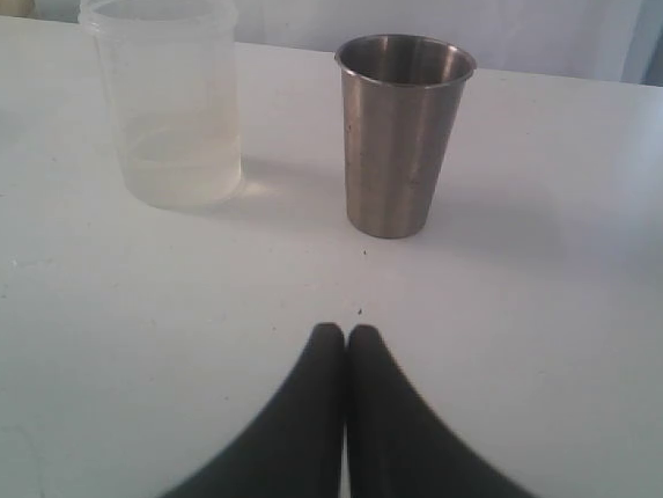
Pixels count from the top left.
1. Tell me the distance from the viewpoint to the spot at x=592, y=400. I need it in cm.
Its depth is about 30.9 cm.
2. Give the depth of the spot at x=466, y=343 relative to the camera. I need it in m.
Depth: 0.337 m.
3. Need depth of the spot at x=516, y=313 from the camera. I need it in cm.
About 35.9 cm from the camera.
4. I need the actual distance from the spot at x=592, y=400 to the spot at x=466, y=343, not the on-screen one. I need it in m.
I get 0.071 m.
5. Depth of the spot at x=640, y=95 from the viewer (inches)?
I'd say 25.6 in.
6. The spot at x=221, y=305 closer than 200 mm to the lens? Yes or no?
No.
